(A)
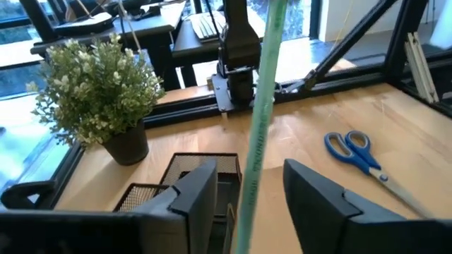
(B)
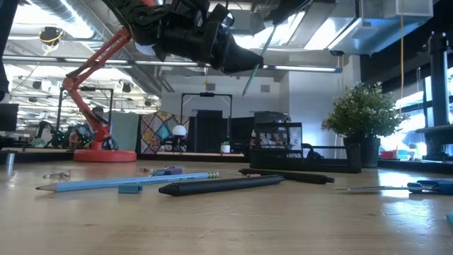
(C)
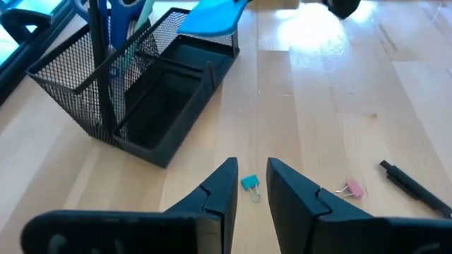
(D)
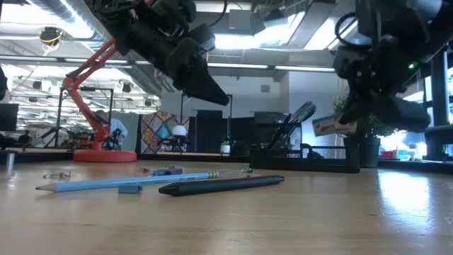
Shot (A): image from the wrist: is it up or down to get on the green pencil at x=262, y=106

up

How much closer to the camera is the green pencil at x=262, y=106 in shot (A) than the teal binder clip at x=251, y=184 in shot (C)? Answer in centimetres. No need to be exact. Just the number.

13

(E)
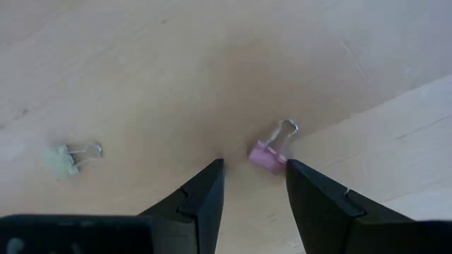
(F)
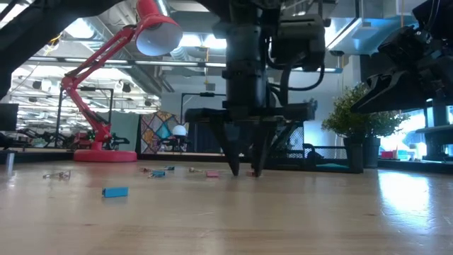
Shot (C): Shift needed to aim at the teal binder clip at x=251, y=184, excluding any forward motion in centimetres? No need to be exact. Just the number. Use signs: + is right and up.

1, -7

